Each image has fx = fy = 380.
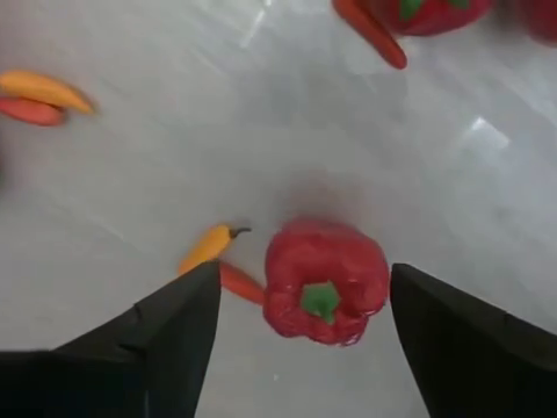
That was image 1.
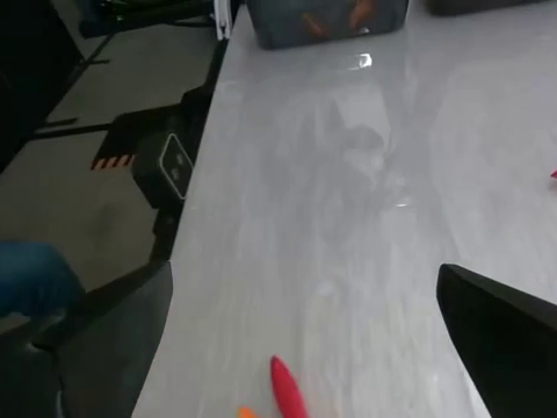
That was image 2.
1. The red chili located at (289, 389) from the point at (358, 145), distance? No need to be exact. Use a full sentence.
The red chili located at (289, 389) and the point at (358, 145) are 0.20 m apart.
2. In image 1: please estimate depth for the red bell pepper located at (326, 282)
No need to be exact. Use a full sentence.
Seen from the camera, the red bell pepper located at (326, 282) lies at a depth of 0.19 m.
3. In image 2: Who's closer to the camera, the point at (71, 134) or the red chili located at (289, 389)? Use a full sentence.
Of the point at (71, 134) and the red chili located at (289, 389), the camera is closer to the red chili located at (289, 389).
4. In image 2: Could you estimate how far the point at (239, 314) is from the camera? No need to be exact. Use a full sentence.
The point at (239, 314) is at a depth of 0.23 m.
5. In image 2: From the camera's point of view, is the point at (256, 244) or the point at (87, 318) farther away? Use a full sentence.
Checking the point at (87, 318) against the point at (256, 244), the farther from the camera turns out to be the point at (256, 244).
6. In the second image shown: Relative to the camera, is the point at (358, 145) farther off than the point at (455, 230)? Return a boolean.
true
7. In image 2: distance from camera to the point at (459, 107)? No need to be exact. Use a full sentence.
Seen from the camera, the point at (459, 107) lies at a depth of 0.33 m.
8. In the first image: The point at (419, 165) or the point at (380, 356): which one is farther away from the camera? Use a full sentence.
Comparing the point at (419, 165) with the point at (380, 356), the object at greater depth is the point at (380, 356).
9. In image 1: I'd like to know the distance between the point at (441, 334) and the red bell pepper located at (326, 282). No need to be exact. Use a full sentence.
Measured point to point, the point at (441, 334) and the red bell pepper located at (326, 282) are 0.11 m apart.
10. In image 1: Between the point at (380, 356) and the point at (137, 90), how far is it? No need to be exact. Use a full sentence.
A string stretched from the point at (137, 90) to the point at (380, 356) would measure 0.26 m.
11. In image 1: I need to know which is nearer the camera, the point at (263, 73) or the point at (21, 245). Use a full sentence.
Of the point at (263, 73) and the point at (21, 245), the camera is closer to the point at (263, 73).
